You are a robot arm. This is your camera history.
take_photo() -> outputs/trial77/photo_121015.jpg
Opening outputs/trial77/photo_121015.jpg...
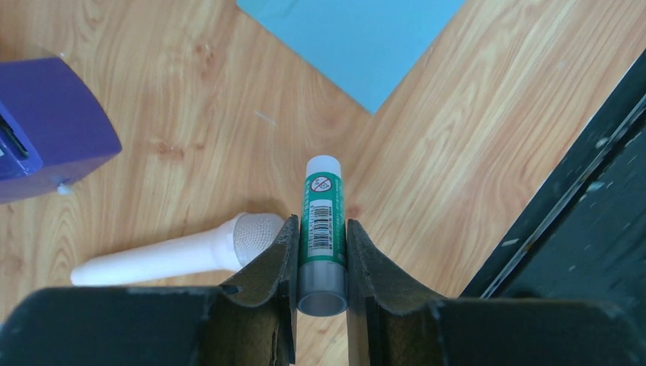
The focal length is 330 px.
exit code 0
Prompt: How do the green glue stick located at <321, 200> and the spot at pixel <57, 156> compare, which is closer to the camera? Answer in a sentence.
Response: Pretty sure it's the green glue stick located at <321, 200>.

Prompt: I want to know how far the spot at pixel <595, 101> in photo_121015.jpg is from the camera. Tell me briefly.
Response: About 21.8 cm from the camera.

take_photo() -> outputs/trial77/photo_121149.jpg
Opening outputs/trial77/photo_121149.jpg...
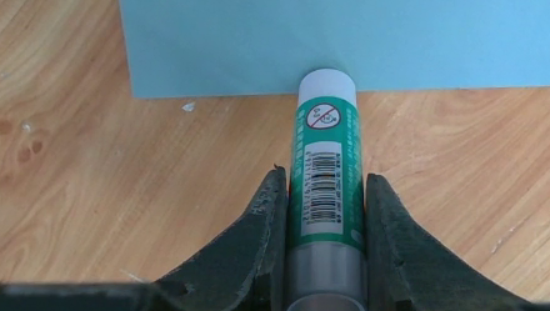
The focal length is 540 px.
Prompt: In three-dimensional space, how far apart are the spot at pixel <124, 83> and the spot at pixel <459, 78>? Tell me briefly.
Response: Just about 10.5 cm.

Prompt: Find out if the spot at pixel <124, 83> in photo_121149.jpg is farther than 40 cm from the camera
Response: No.

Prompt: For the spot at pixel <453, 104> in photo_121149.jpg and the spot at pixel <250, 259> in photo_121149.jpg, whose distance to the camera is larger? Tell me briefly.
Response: Probably the spot at pixel <453, 104> in photo_121149.jpg.

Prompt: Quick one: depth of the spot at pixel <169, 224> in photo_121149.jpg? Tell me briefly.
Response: Approximately 19.2 cm.

